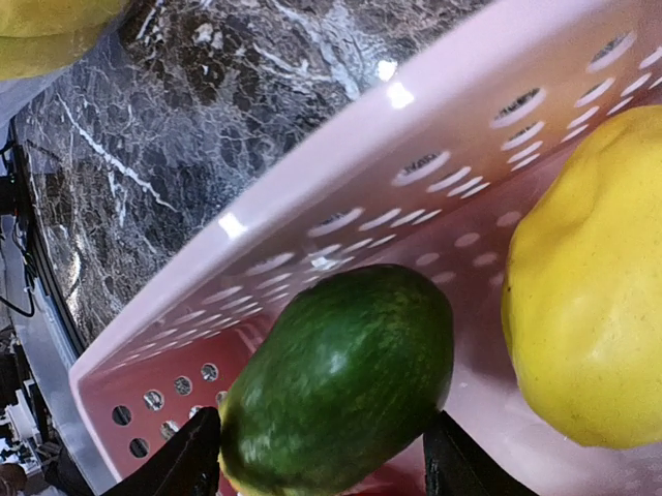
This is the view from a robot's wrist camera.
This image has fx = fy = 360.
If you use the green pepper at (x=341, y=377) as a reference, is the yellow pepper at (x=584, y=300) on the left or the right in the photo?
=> Right
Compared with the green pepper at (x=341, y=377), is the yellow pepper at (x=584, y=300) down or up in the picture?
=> Up
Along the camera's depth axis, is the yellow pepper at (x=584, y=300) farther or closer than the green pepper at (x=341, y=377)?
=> Closer
